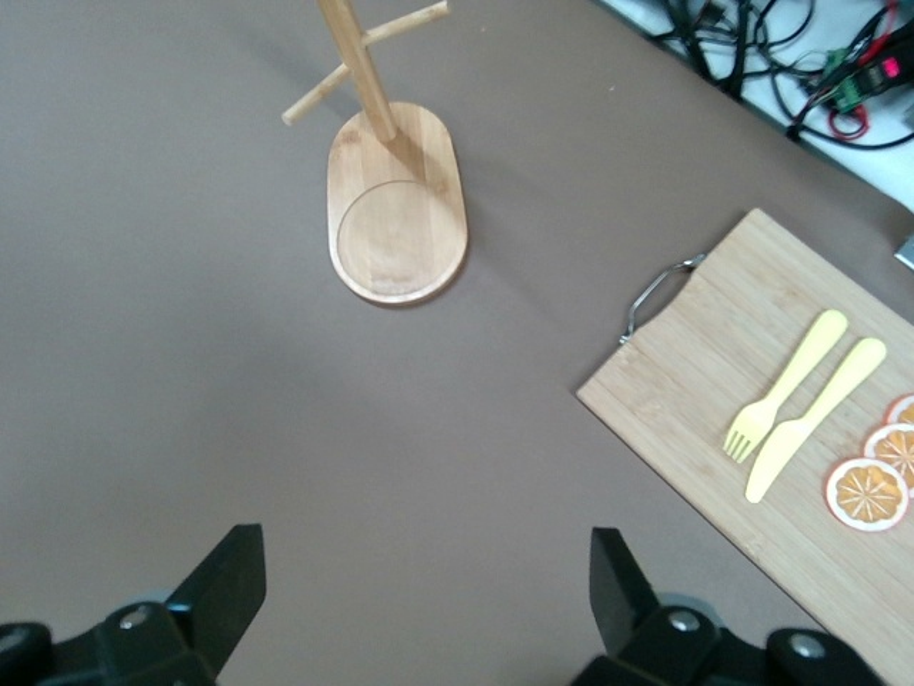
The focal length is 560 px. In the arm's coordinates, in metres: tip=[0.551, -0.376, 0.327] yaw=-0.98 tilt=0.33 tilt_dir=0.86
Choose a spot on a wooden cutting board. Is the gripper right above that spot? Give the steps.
Wooden cutting board: pixel (671, 392)
Where the gripper would land: (487, 506)
Offset right in the picture ~ 0.163 m
Offset up in the picture ~ 0.093 m
Picture right, in the arm's axes = (cos(yaw), sin(yaw)) = (cos(-0.98), sin(-0.98)) = (0.557, -0.830)
Picture up, in the arm's axes = (-sin(yaw), cos(yaw)) = (0.830, 0.557)
Move = offset right * picture right + offset up * picture up = 0.163 * (0.557, -0.830) + 0.093 * (0.830, 0.557) = (0.168, -0.083) m
Goal = tip + move = (0.551, -0.376) + (0.168, -0.083) = (0.719, -0.459) m
Distance to move = sqrt(0.168**2 + (-0.083)**2) = 0.187 m
Lined up (within 0.02 m)? 0.187 >= 0.02, so no
